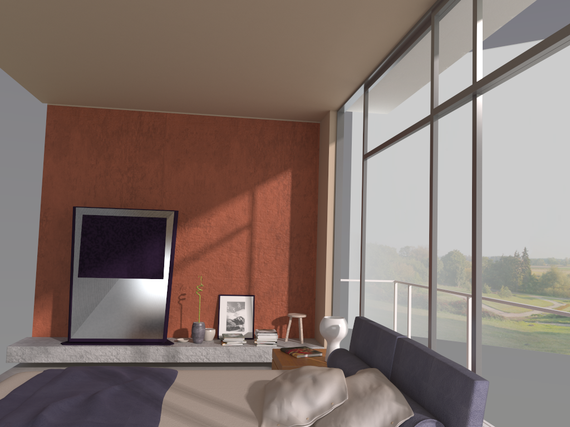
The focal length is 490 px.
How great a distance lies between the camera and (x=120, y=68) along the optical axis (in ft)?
16.0

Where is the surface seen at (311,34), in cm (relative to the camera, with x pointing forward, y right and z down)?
(396, 22, -144)

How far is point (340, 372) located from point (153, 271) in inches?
145

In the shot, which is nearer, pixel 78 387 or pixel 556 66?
pixel 78 387

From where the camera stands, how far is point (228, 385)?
122 inches

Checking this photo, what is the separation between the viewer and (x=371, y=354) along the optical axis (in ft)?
10.2

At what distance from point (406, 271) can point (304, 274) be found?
17057 mm

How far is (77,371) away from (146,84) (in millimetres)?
3259

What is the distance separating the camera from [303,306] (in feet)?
21.2

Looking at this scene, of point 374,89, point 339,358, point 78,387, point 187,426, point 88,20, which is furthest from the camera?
point 374,89

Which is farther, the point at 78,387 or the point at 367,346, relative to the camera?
the point at 367,346

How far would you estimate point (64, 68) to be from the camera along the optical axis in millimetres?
4908

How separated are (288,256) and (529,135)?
17.5 meters

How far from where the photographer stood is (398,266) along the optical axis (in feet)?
74.8

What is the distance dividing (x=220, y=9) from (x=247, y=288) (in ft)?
12.2

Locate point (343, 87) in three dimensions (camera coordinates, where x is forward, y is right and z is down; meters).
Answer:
(5.24, 0.62, -1.34)

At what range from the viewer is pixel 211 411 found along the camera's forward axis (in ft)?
8.52

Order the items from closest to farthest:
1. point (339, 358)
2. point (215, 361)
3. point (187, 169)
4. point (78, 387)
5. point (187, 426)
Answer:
point (187, 426) → point (78, 387) → point (339, 358) → point (215, 361) → point (187, 169)

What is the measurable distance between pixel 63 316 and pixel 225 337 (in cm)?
203

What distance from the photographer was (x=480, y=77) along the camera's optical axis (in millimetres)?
2910

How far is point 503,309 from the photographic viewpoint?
2037 centimetres

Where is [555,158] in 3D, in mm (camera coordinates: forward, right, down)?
(19798, 10861, -2199)

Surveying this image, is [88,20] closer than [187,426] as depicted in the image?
No
